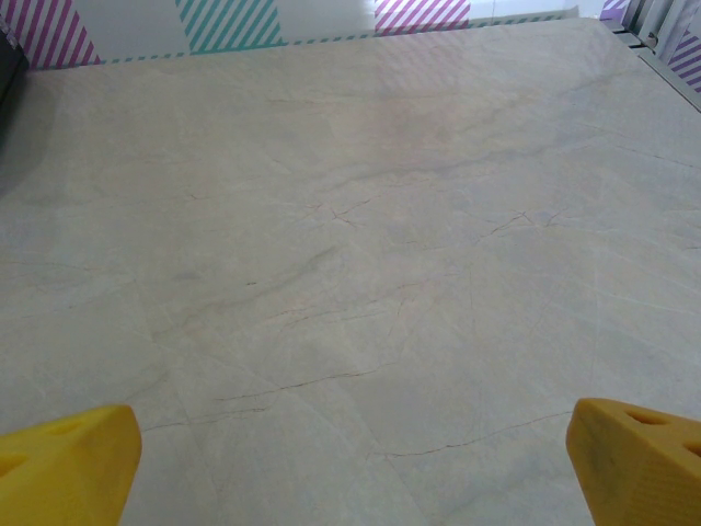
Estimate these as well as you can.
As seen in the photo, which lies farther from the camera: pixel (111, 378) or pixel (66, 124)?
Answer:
Pixel (66, 124).
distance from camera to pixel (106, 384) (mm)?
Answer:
179mm.
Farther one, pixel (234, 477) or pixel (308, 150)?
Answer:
Pixel (308, 150).
